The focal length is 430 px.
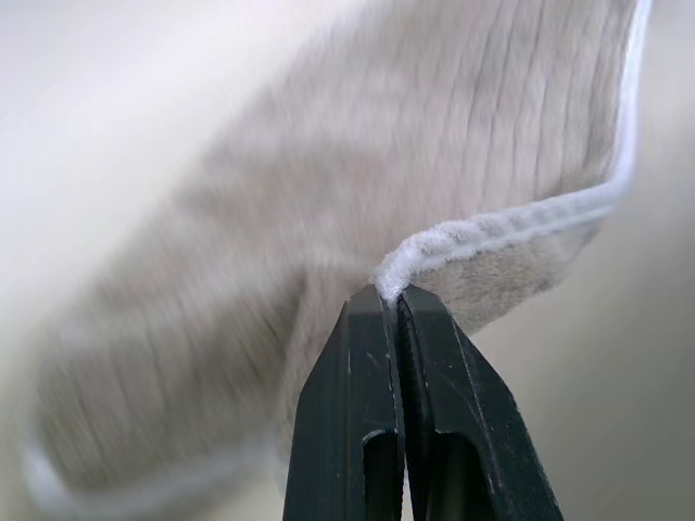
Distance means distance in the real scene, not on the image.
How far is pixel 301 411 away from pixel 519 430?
0.031 metres

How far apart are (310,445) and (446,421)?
0.062 feet

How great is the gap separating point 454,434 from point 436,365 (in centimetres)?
1.1

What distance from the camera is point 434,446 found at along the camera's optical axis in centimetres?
5.9

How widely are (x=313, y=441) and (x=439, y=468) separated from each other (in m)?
0.019

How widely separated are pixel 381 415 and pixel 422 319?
0.069ft

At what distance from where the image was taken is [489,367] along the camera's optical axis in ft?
0.221

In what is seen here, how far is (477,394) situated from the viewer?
0.063m

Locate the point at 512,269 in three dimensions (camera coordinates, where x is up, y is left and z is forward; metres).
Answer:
(-0.002, -0.043, 0.112)

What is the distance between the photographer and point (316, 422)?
0.060 meters

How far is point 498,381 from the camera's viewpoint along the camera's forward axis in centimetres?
6.5

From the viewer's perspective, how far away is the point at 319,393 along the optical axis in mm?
64

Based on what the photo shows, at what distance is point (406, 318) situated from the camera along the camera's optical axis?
0.254 ft

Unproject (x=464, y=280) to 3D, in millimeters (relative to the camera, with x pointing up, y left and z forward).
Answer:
(-4, -28, 105)

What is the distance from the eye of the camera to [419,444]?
62 millimetres

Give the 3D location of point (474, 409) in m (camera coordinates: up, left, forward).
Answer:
(-0.021, -0.018, 0.061)

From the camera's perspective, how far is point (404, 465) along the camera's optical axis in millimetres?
61
